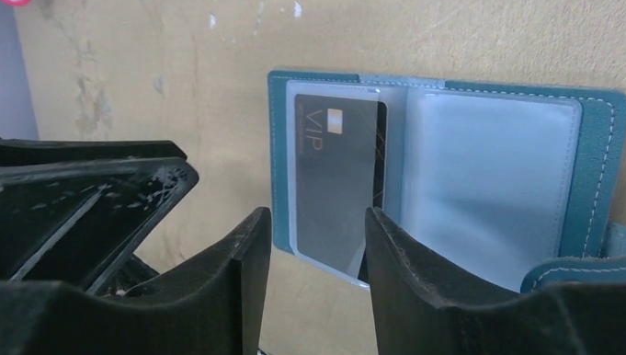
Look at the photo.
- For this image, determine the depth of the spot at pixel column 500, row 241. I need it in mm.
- I'd estimate 146 millimetres.
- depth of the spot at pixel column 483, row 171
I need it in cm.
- It's 14.4 centimetres away.
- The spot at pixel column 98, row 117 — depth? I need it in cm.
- It's roughly 39.2 centimetres from the lens.
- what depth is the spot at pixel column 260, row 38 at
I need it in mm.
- Maybe 218 millimetres.
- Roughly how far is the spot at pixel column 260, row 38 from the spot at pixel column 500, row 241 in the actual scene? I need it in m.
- Estimated: 0.157 metres.
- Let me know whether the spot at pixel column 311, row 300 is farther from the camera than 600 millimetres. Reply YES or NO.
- NO.
